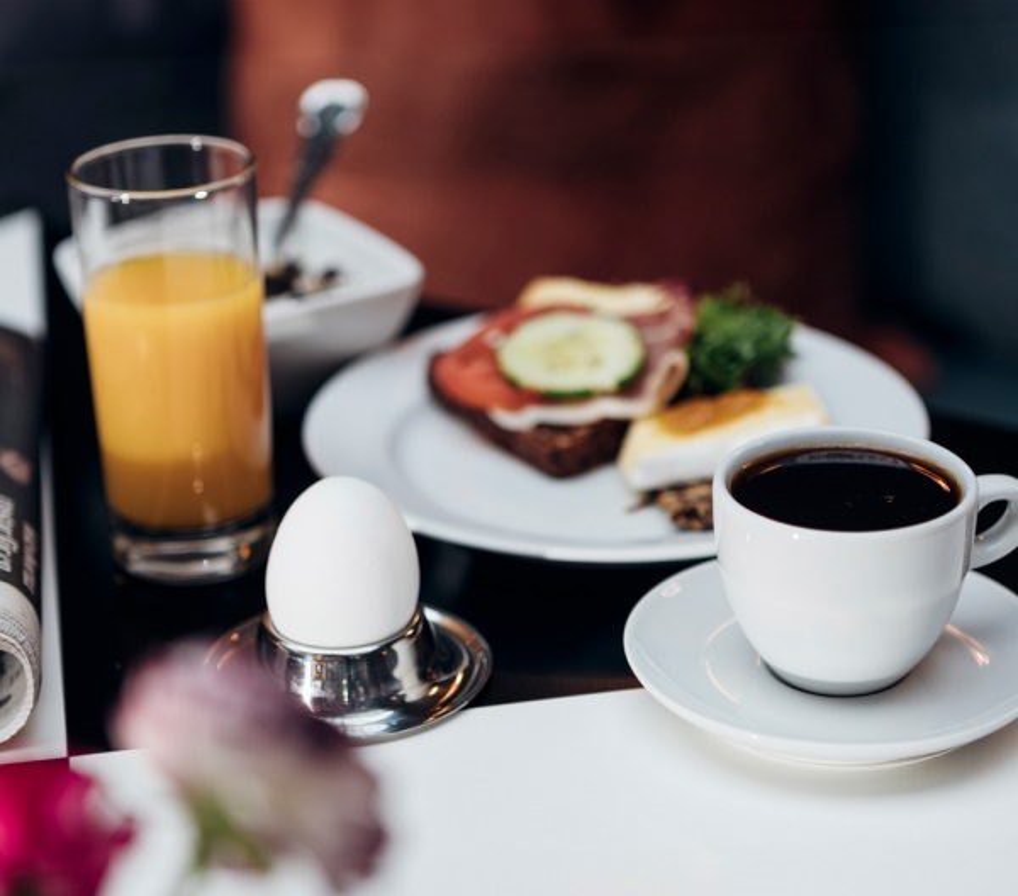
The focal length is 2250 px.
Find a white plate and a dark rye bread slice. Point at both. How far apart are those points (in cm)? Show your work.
White plate: at (513, 491), depth ≈ 80.9 cm
Dark rye bread slice: at (543, 438), depth ≈ 81.5 cm
Offset across the image ≈ 2.2 cm
Depth offset = 81.5 - 80.9 = 0.6 cm
Distance = √(offset across the image² + depth offset²) = √(2.2² + 0.6²) = 2.3 cm
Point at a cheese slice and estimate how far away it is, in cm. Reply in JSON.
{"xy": [710, 431], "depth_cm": 80.1}
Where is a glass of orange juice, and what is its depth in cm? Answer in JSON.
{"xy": [177, 353], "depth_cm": 73.0}
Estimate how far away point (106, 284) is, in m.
0.740
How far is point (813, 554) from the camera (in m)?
0.622
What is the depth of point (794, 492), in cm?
64.8
